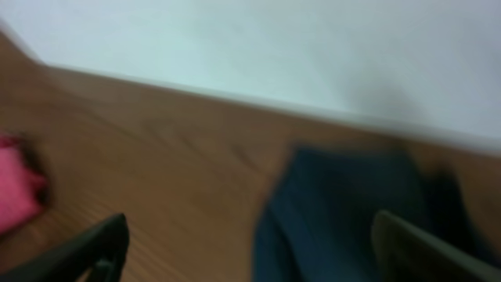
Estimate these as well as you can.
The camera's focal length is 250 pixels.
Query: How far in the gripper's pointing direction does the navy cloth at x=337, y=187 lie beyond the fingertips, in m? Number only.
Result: 0.213
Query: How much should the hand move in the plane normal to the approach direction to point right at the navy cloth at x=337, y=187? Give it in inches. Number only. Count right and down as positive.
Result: [4.6, 5.1]
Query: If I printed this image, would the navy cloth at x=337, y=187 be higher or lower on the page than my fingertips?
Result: higher
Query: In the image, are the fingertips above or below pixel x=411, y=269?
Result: above
